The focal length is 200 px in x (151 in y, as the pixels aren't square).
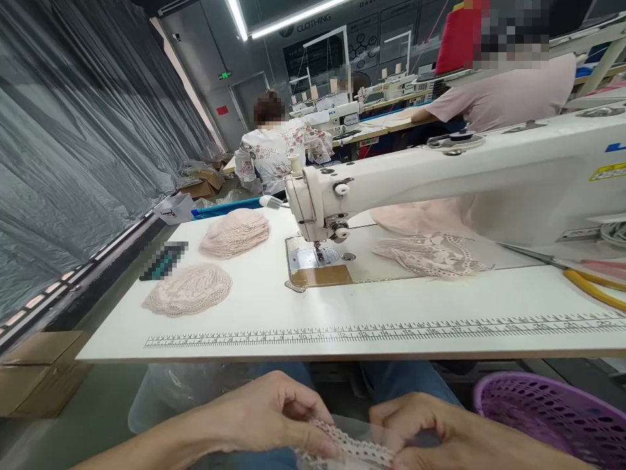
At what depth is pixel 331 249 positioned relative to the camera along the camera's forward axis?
0.447 metres

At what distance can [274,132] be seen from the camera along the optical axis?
1.014 metres

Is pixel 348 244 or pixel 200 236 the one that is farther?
pixel 200 236

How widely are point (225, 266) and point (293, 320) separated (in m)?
0.206

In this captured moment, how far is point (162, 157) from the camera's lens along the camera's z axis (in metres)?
2.469

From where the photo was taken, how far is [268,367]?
41.9 cm

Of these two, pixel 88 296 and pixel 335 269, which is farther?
pixel 88 296

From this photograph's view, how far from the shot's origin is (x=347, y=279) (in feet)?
1.239

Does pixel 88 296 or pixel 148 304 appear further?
pixel 88 296

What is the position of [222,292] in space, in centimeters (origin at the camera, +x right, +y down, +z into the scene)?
(-16.5, 14.2, 34.8)

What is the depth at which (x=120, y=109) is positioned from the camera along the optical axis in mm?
1847

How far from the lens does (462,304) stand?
0.327 metres

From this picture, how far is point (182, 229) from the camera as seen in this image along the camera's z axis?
0.590 m

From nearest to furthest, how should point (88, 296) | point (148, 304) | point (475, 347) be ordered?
point (475, 347), point (148, 304), point (88, 296)

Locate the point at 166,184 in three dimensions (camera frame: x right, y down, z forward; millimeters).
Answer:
(-2165, -1013, 2587)

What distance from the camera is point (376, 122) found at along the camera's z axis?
58.47 inches

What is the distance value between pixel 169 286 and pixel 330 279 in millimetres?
322

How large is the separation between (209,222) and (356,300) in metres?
0.441

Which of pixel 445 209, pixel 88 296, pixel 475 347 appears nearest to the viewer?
pixel 475 347

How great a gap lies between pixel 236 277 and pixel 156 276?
0.766ft

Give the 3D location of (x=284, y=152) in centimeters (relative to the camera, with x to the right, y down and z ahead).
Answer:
(-14.5, -55.0, 101.5)

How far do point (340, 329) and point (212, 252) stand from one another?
0.341 meters

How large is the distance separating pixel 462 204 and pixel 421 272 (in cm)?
21.3
